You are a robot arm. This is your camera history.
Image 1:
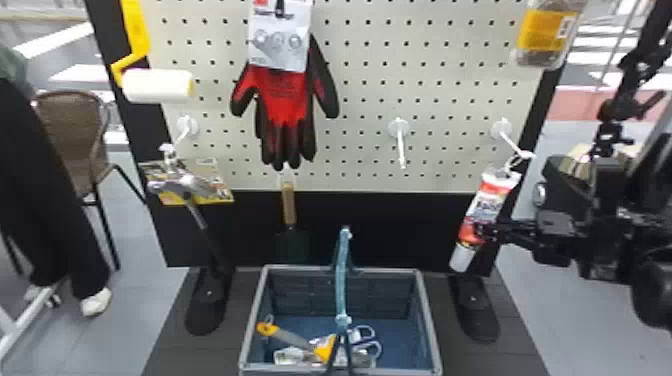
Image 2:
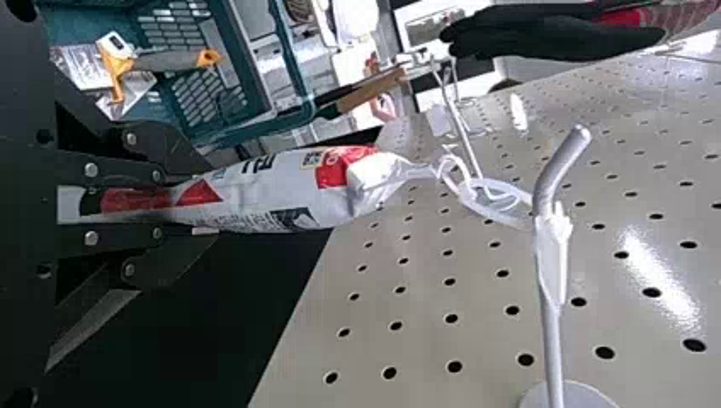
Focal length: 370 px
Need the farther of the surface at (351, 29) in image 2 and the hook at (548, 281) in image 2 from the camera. The surface at (351, 29) in image 2.
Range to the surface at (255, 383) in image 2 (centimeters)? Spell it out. Nineteen centimetres.
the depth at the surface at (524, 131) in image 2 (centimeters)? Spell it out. Thirty-nine centimetres.
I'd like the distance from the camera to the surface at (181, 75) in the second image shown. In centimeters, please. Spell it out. Fifty-one centimetres.
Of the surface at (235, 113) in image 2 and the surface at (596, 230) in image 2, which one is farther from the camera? The surface at (235, 113) in image 2.
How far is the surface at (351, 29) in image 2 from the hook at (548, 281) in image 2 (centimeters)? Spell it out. One hundred sixty-nine centimetres.
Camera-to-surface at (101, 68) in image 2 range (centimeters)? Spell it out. Thirty-nine centimetres.
